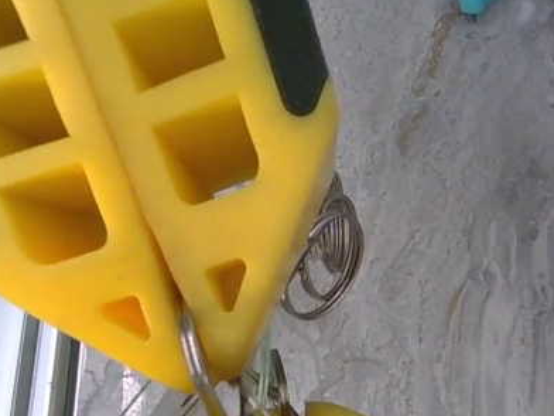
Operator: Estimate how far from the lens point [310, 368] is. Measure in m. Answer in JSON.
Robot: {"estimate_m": 0.253}
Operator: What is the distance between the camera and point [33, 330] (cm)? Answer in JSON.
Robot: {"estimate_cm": 27.4}
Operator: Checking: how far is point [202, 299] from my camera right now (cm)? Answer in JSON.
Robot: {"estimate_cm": 6.7}
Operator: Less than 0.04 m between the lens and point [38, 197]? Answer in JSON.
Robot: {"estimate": false}
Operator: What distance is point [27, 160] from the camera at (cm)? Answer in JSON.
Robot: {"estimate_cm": 6.3}
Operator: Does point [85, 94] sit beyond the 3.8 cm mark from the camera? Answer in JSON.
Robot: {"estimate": true}
